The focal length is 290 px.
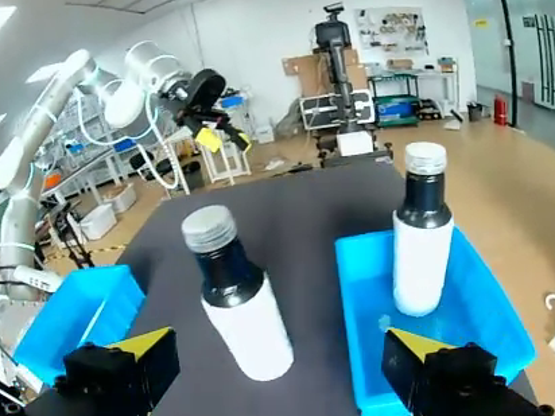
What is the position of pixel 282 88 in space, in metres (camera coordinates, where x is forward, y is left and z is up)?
(3.997, -0.053, 1.796)

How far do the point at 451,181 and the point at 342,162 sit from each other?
0.980 m

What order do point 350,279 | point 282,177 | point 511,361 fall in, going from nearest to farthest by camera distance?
point 511,361 < point 350,279 < point 282,177

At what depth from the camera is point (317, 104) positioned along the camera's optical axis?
11.247 feet

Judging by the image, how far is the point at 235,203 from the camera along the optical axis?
27.37 inches

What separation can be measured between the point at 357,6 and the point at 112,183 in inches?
188.98

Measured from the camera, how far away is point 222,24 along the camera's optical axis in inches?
140.25

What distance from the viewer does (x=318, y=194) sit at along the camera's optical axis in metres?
0.647

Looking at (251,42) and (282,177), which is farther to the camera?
(251,42)

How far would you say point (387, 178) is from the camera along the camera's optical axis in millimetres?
641

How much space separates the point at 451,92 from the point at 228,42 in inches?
139.06

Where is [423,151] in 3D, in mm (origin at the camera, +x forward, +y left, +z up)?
(227, -129, 53)

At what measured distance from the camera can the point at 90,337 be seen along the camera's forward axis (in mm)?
291

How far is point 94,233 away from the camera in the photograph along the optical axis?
252.9 cm

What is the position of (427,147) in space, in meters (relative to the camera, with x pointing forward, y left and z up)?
(0.230, -0.135, 0.058)

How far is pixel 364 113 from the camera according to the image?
3.409 metres

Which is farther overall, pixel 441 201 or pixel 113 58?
pixel 113 58

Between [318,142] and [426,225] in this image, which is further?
[318,142]

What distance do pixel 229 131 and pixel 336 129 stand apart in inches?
125.74

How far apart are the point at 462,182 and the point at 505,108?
7.605ft

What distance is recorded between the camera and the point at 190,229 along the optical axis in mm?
206

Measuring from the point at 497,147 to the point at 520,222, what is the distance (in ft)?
5.057

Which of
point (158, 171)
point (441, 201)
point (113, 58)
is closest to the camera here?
point (441, 201)
